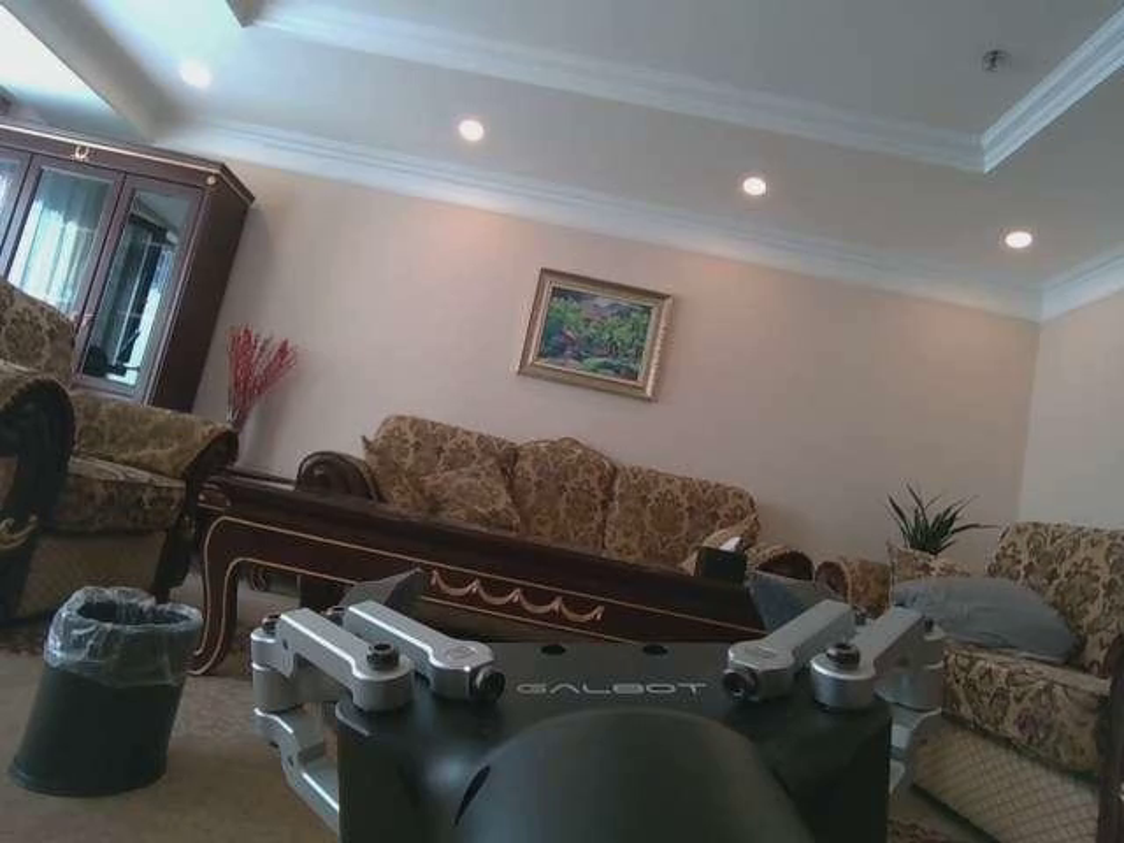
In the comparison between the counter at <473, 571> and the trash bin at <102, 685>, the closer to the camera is the trash bin.
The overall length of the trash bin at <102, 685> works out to thirty-six centimetres.
